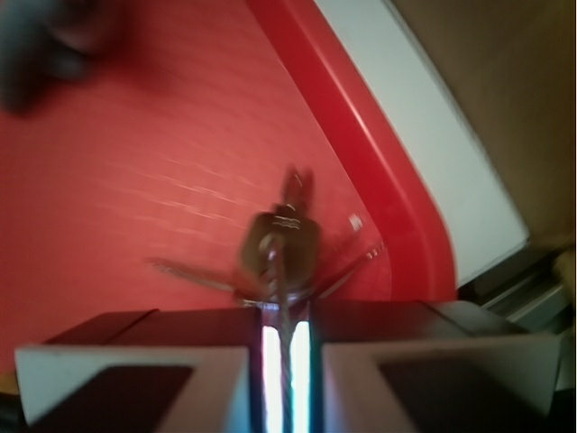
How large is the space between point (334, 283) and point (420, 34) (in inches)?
4.54

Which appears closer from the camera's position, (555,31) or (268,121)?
(555,31)

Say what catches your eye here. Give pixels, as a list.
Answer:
- silver keys (280, 252)

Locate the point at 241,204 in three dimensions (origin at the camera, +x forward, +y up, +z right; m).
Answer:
(0.119, 0.007, -0.013)

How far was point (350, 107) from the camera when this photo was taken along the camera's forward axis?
0.353ft

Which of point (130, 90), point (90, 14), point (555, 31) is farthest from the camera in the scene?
point (130, 90)

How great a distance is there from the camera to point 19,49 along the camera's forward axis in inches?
3.95

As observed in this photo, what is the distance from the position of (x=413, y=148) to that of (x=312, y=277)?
7.1 cm

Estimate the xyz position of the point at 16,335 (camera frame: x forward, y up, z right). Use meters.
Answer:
(0.108, -0.046, -0.103)

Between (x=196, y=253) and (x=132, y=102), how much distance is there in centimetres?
6.8

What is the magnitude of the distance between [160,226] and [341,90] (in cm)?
8.6

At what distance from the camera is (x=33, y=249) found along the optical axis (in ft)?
0.369

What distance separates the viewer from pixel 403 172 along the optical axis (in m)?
0.106

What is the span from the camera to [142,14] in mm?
125

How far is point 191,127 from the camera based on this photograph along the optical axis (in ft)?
0.397

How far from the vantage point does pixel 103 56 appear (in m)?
0.122

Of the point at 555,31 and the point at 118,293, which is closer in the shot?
the point at 555,31

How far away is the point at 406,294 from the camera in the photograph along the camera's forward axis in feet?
0.368
